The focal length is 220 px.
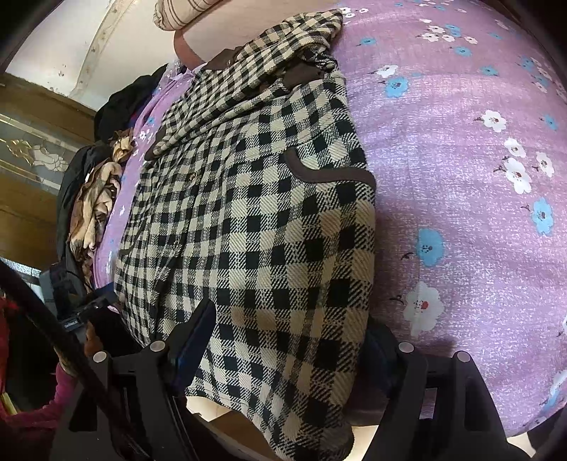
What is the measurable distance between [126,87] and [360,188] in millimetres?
1103

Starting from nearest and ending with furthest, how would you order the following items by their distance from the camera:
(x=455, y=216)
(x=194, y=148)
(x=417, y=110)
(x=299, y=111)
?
(x=455, y=216), (x=417, y=110), (x=299, y=111), (x=194, y=148)

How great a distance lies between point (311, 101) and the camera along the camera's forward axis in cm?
16.0

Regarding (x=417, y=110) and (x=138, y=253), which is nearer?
(x=417, y=110)

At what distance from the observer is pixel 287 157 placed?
158 mm

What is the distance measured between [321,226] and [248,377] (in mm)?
111

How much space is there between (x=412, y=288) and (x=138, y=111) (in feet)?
3.35

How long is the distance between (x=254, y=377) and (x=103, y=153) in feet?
2.69

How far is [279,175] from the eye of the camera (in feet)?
0.52

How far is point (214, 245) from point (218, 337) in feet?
0.25

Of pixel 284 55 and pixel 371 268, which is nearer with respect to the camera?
pixel 371 268

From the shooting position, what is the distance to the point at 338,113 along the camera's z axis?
0.14 meters

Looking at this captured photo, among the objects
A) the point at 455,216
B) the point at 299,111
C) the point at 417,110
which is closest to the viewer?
the point at 455,216

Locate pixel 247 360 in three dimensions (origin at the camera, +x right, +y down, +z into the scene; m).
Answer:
(-0.022, 0.080, 0.130)

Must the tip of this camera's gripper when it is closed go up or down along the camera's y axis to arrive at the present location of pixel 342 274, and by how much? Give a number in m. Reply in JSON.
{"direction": "up", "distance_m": 0.021}

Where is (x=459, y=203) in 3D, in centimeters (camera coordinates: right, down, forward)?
(10.0, -2.1, 8.8)

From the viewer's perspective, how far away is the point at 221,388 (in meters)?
0.14

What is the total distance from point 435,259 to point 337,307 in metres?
0.06

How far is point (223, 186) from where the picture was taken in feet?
0.64

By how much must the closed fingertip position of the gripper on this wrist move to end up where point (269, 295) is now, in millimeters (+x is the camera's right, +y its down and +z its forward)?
(-7, -3, 3)

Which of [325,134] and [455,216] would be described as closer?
[455,216]

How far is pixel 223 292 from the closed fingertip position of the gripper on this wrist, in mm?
49

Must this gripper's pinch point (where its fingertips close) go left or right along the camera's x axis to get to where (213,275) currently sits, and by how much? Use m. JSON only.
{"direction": "left", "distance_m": 0.053}

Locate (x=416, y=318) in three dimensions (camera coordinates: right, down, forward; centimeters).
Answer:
(6.9, 3.9, 8.9)

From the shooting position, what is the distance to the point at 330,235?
0.12m

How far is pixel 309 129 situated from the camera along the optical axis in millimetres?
155

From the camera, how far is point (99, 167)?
1.620 feet
